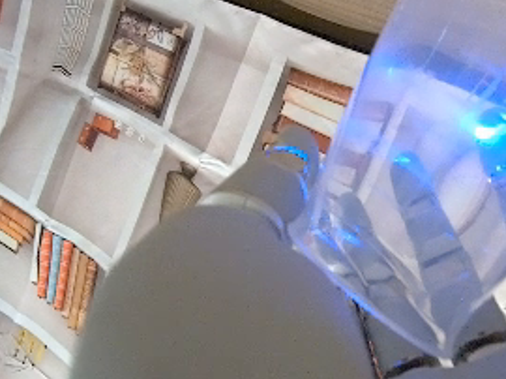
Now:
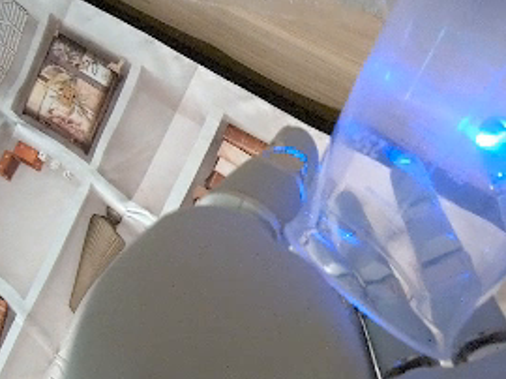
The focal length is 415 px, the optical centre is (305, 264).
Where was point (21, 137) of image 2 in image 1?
[98, 110]
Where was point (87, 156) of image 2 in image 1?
[159, 119]
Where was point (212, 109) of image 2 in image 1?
[275, 56]
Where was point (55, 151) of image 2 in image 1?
[129, 118]
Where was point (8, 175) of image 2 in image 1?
[89, 146]
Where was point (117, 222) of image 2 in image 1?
[192, 175]
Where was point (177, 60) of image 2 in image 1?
[238, 15]
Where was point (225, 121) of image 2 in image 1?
[288, 65]
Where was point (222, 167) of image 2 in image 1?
[288, 111]
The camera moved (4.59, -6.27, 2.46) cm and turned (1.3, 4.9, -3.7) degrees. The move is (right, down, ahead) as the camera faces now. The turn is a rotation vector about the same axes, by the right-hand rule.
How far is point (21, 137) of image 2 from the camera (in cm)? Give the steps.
Match in image 1: (98, 110)
Lens distortion: small, but non-square pixels can throw off triangulation
Estimated depth ≈ 60.6 cm
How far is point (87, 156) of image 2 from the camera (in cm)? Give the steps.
Match in image 1: (159, 119)
Lens distortion: small, but non-square pixels can throw off triangulation
Estimated depth ≈ 58.1 cm
